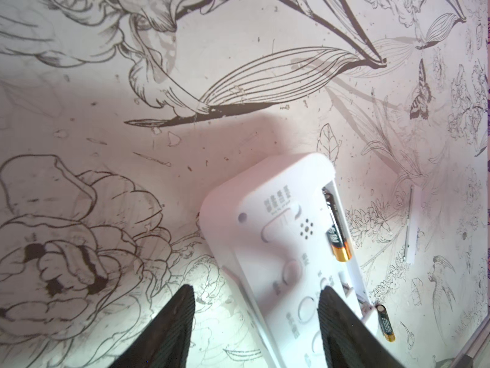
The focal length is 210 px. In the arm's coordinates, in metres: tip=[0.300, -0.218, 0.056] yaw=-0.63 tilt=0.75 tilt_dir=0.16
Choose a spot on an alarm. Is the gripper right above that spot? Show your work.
Alarm: pixel (280, 223)
Spot straight below the gripper: (258, 297)
Error right in the picture ≈ 0.011 m
Error up in the picture ≈ 0.031 m
Picture right, in the arm's axes = (cos(yaw), sin(yaw)) = (cos(-0.63), sin(-0.63)) = (0.808, -0.589)
Picture up, in the arm's axes = (-sin(yaw), cos(yaw)) = (0.589, 0.808)
Move = error right × picture right + error up × picture up = 0.011 × (0.808, -0.589) + 0.031 × (0.589, 0.808) = (0.027, 0.019) m
New position = tip + move = (0.300, -0.218) + (0.027, 0.019) = (0.327, -0.199) m
Distance to move = √(0.027² + 0.019²) = 0.033 m
Lined up (within 0.02 m)? 0.033 ≥ 0.02, so no
